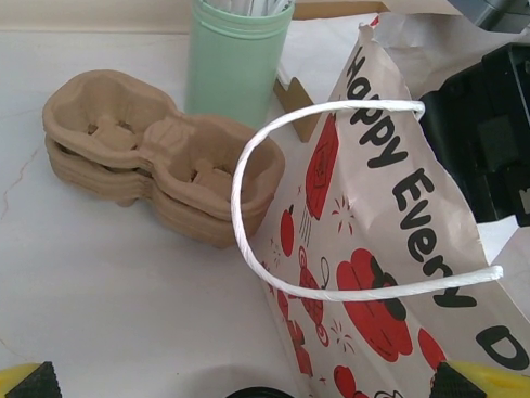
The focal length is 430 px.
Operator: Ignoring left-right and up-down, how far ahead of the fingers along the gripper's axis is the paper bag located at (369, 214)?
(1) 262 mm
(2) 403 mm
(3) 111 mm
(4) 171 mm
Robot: 3
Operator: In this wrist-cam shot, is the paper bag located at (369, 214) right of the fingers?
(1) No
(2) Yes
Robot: 2
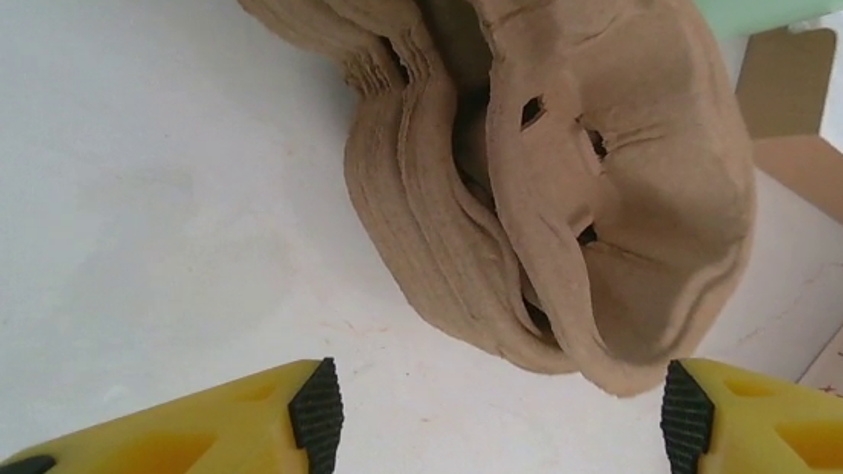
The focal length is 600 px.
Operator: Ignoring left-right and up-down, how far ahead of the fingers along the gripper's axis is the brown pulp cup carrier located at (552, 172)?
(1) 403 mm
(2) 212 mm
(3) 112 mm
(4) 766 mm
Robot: 3
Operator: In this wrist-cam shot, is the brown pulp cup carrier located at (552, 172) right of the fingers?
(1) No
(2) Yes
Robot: 2
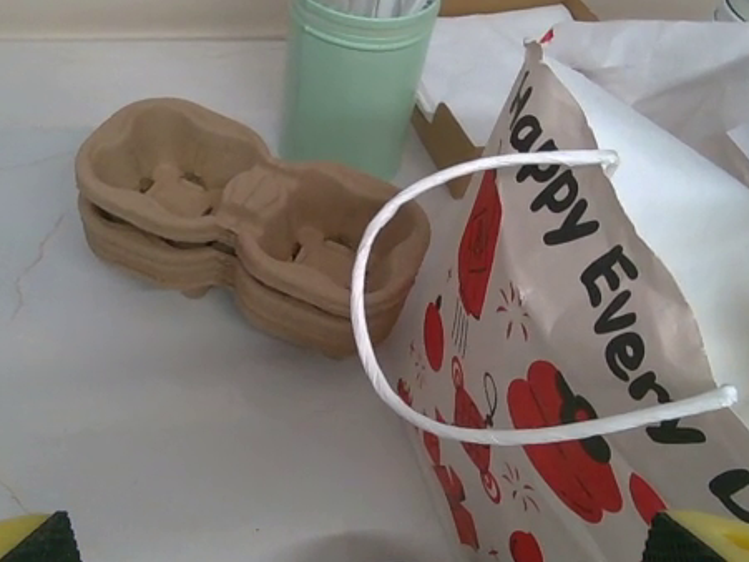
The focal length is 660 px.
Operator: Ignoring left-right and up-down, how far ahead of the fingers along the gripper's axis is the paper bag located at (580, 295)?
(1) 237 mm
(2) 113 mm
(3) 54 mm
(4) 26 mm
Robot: 2
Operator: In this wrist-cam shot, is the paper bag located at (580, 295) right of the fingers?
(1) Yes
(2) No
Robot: 1
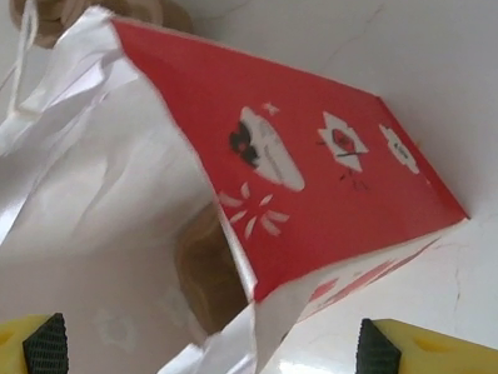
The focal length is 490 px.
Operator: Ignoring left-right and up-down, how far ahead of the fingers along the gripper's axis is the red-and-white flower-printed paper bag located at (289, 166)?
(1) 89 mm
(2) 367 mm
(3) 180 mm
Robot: 1
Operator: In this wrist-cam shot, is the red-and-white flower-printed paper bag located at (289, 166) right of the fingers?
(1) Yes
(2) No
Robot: 1
